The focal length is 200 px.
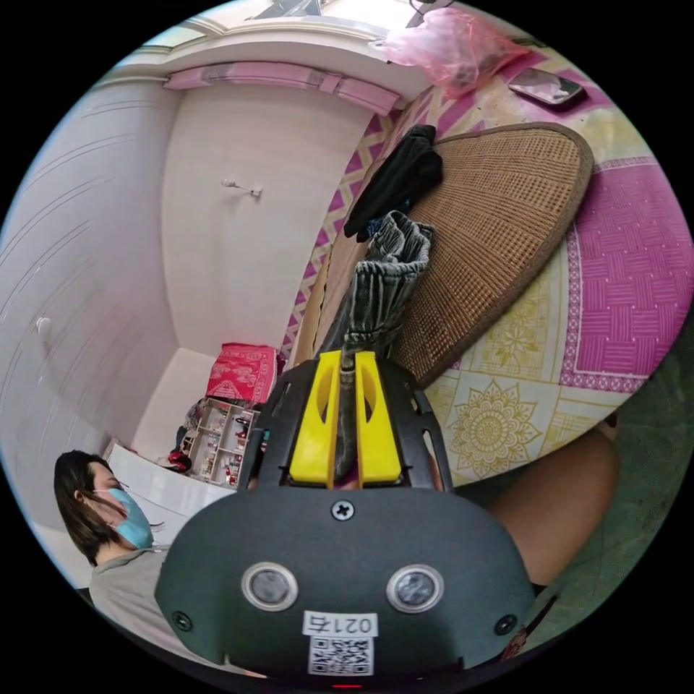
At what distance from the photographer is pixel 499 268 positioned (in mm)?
244

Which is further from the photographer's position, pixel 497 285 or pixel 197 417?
pixel 197 417

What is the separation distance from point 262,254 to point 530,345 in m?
3.123

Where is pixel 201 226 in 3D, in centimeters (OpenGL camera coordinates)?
(-208.8, 177.4, -210.5)

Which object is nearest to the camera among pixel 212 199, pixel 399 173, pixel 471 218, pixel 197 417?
pixel 471 218

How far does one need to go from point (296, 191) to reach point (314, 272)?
3.735ft

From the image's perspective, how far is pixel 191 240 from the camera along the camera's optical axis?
2.219 m

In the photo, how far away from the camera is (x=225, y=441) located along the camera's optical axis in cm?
320.3

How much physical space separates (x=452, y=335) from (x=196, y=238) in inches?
137.18

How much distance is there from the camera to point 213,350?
157.59 inches

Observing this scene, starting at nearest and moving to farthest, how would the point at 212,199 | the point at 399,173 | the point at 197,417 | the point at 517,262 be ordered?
the point at 517,262
the point at 399,173
the point at 212,199
the point at 197,417

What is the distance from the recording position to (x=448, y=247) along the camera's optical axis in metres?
0.371

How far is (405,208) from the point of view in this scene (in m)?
0.599

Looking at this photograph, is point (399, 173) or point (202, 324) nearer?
point (399, 173)

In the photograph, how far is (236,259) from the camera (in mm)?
2583

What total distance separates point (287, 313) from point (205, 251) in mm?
1675

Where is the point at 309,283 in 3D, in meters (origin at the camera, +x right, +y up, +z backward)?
(-0.604, 1.029, -2.920)

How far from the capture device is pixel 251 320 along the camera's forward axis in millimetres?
3467

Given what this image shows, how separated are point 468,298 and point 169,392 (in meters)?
4.869

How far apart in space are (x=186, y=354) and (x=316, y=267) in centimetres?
360.6

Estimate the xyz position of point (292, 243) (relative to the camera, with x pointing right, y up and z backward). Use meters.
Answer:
(-0.772, 1.468, -2.486)

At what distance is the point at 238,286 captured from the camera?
2.930 metres

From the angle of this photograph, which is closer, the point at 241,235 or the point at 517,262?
the point at 517,262
